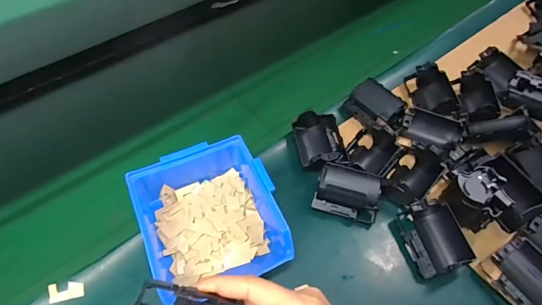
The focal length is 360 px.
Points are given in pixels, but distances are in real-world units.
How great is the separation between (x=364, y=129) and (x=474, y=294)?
0.720 feet

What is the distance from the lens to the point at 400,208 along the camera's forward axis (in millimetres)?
415

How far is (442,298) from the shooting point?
1.192ft

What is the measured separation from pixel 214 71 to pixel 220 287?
0.505 meters

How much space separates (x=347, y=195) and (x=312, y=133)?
10.3 cm

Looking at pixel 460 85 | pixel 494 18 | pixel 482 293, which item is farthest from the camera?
pixel 494 18

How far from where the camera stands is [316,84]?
0.543 m

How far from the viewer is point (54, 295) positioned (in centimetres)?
33.6

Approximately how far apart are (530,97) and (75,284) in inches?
22.23

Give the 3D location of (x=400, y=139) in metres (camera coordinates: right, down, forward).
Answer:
(0.168, -0.017, 0.465)

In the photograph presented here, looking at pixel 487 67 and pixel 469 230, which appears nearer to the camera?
pixel 469 230

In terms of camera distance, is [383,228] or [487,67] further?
[487,67]

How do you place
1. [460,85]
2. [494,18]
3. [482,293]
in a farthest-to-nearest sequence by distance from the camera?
[494,18], [460,85], [482,293]

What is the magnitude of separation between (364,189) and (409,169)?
87 millimetres

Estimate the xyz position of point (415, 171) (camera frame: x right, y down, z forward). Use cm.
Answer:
(17.4, 2.2, 42.7)

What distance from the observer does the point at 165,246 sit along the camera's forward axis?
1.196 ft

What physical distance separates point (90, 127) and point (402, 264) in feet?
1.778

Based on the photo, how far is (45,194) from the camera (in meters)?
0.421

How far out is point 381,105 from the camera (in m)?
0.448

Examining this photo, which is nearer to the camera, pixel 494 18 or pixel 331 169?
pixel 331 169

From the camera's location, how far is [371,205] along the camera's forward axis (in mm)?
375

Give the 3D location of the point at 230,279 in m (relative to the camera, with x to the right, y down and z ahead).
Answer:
(-0.028, 0.088, 0.247)

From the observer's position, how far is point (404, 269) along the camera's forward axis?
1.235ft
